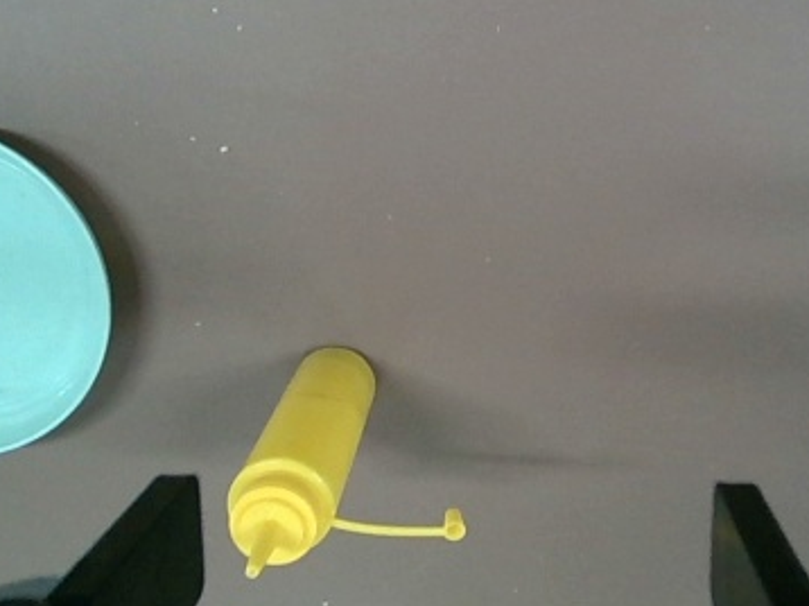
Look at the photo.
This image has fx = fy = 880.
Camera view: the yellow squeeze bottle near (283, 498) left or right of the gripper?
Left, judging by the image.
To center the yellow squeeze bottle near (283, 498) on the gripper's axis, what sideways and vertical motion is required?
Move the gripper 9.2 cm left and 10.3 cm down.
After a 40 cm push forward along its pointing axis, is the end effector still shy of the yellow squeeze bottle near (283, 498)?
no
